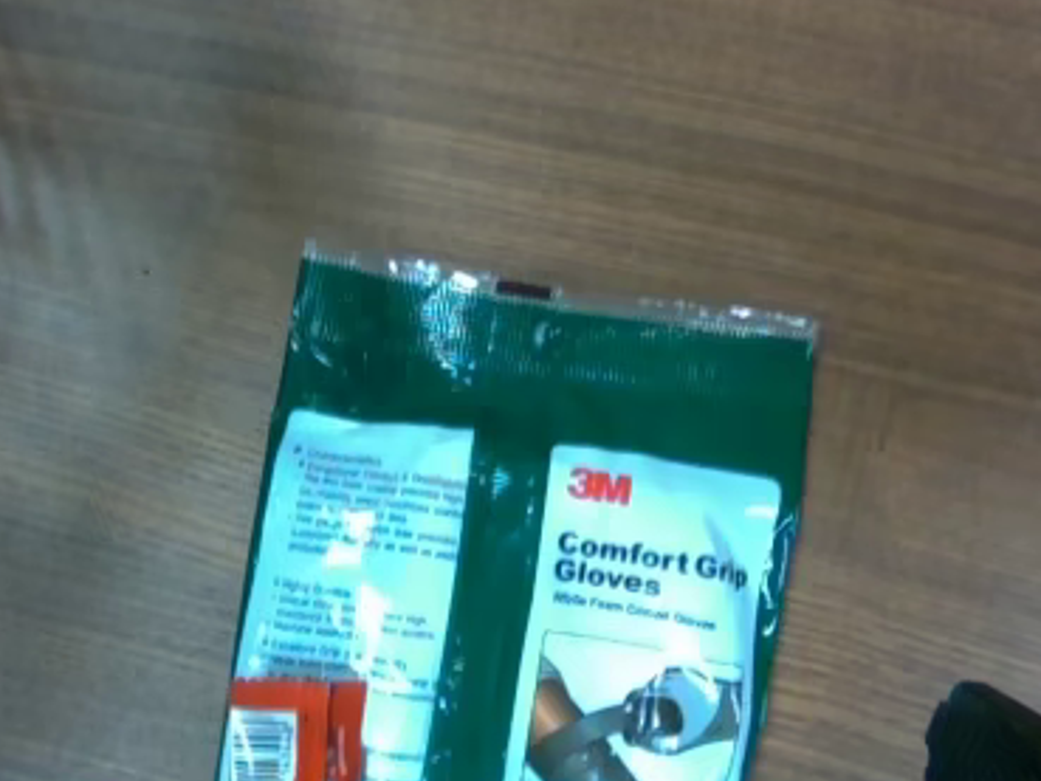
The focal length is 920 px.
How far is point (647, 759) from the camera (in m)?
0.224
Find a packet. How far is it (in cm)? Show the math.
Position in the image: (523, 548)
Edge pixels: (250, 572), (775, 646)
Span in the image = √((775 − 250)² + (646 − 572)²) = 530 px
Physical span ≈ 13.6 cm
Depth = focal length × physical span / span in the image = 920 × 13.6 / 530 = 23.6 cm
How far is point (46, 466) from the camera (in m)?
0.253
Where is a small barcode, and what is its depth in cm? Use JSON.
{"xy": [260, 728], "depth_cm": 21.7}
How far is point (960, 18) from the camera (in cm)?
26.6
